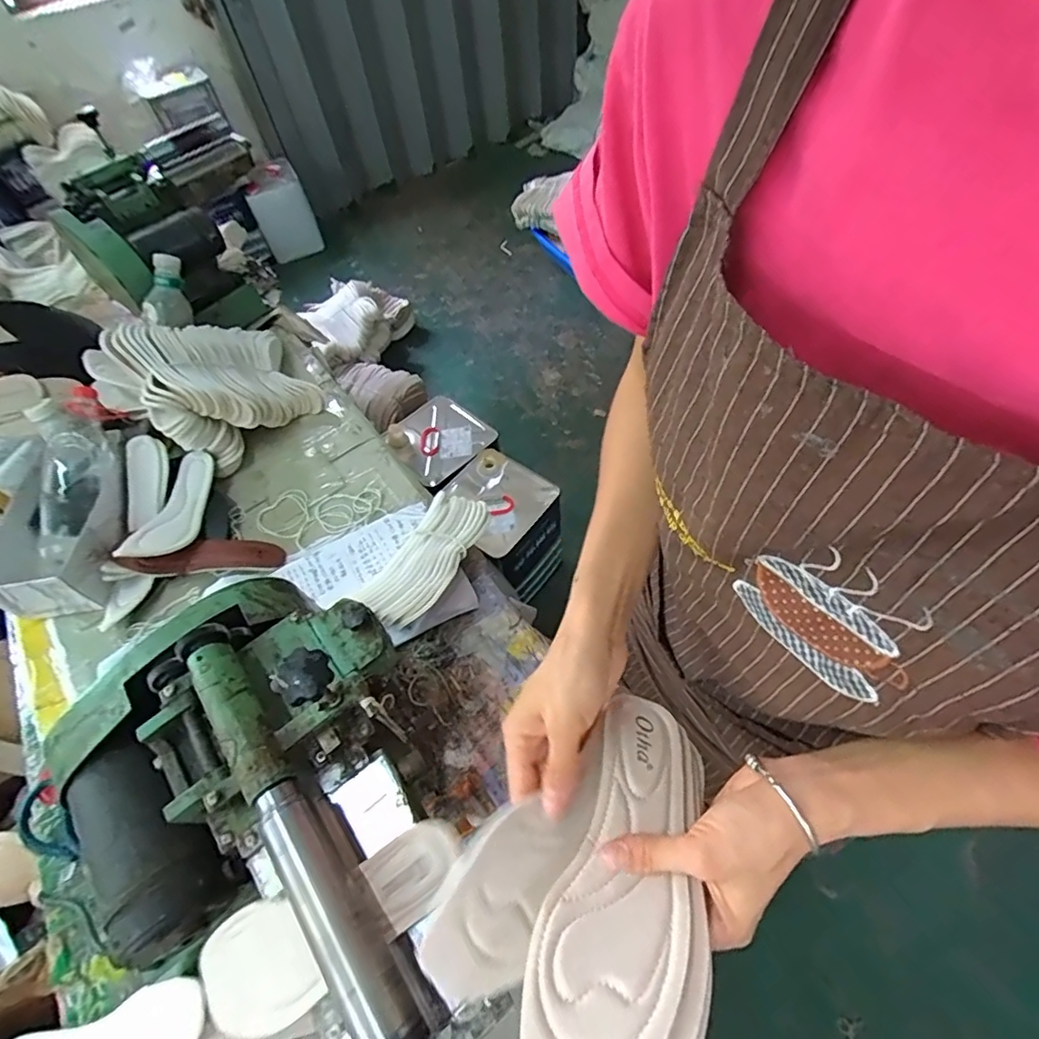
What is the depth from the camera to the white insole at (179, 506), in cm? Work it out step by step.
Edges: (209, 453), (131, 558)
Actual span across the line of sight ~ 19.7 cm
Apparent span = sqrt((209 - 131)**2 + (558 - 453)**2) = 131 px
Focal length ~ 540 px
Depth = focal length * actual span / apparent span = 540 * 19.7 / 131 = 81.2 cm
